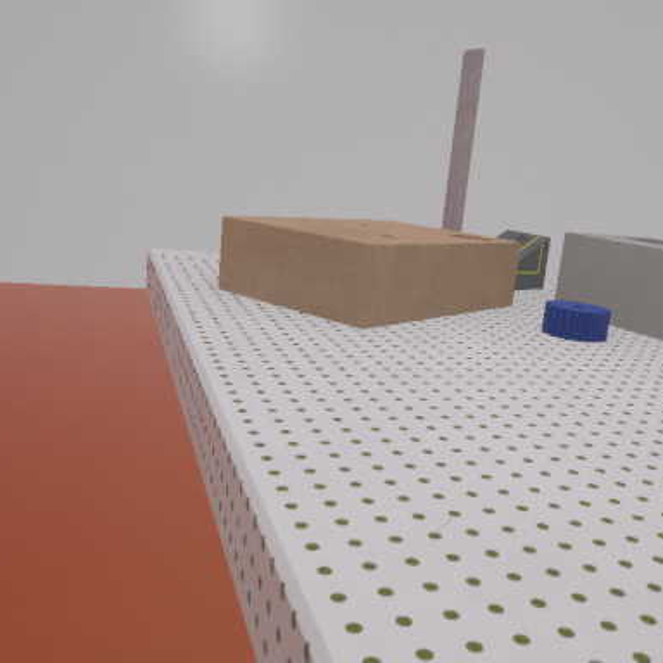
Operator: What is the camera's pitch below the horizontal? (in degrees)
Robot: 13 degrees
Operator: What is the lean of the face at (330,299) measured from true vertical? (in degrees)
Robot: 0 degrees
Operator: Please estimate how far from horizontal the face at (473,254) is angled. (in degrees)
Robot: 90 degrees
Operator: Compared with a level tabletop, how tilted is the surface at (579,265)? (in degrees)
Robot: 90 degrees
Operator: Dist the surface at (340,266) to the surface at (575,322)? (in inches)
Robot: 4.7 in
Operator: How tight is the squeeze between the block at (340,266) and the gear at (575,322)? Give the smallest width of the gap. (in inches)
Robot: 1.7 in
